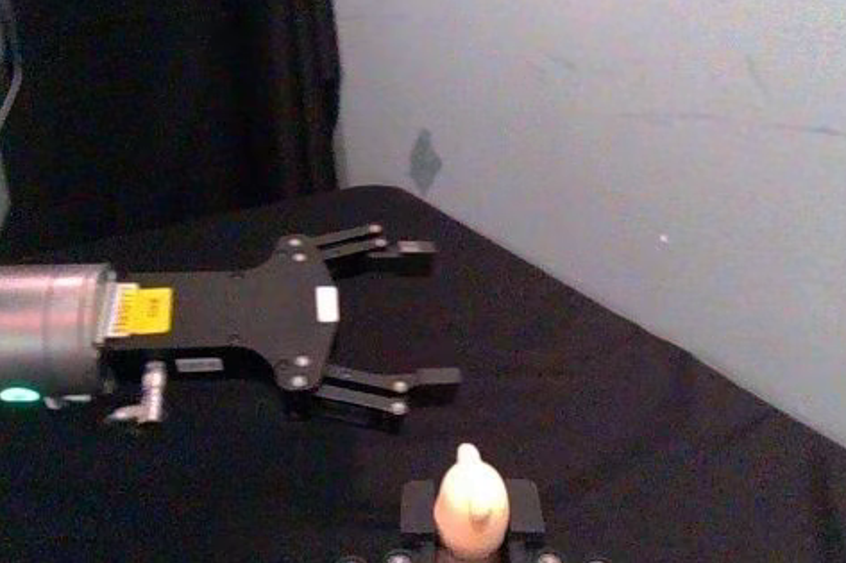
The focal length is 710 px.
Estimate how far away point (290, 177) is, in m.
0.925
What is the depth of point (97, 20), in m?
0.785
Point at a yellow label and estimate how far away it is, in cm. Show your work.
Position in the image: (138, 311)
Edges: (115, 310), (172, 316)
Span in the image = sqrt((172 - 115)**2 + (316 - 310)**2) = 57 px
Actual span ~ 2.4 cm
Depth = focal length * actual span / span in the image = 710 * 2.4 / 57 = 29.9 cm
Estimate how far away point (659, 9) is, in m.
0.460
